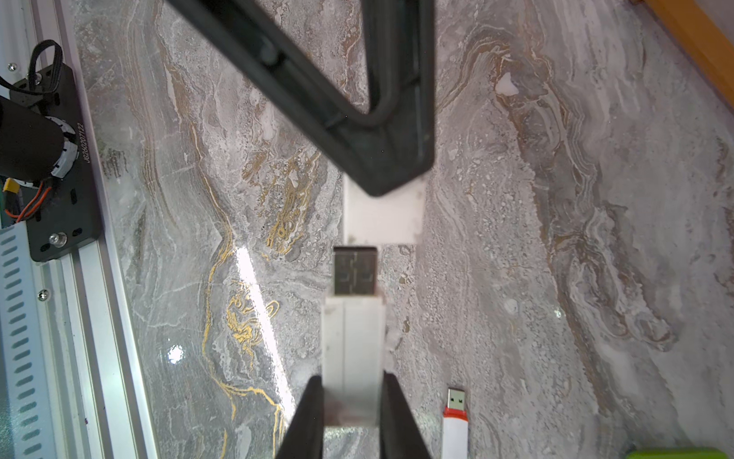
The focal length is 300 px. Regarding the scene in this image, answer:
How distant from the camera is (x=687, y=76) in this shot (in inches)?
10.35

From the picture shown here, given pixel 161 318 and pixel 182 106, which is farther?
pixel 182 106

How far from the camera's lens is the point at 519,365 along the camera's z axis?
0.238 meters

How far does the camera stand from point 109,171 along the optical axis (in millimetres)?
289

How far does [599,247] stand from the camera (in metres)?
0.247

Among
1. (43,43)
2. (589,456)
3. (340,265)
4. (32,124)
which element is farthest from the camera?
(43,43)

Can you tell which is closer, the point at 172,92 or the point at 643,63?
the point at 643,63

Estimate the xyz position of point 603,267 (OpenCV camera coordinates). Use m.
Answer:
(0.180, 0.027, 0.244)

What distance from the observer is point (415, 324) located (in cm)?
24.7

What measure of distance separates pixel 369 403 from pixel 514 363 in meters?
0.192

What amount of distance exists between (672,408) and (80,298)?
49.0 cm

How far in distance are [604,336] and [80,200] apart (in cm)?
46.8

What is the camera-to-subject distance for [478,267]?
9.86 inches

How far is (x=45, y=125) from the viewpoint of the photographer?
0.263 metres

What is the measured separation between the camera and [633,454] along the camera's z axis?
22.2cm

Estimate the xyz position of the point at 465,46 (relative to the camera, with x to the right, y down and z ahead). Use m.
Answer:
(0.090, -0.158, 0.282)

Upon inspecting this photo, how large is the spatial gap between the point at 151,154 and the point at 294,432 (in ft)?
1.049

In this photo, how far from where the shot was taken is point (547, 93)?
26.9 centimetres

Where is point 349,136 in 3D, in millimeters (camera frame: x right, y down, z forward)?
(-3, -17, 57)

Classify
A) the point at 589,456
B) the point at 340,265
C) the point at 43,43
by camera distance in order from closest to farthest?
the point at 340,265, the point at 589,456, the point at 43,43

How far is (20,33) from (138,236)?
11.77 inches

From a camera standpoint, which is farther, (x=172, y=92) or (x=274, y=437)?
(x=172, y=92)

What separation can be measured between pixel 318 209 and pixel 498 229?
5.98 inches
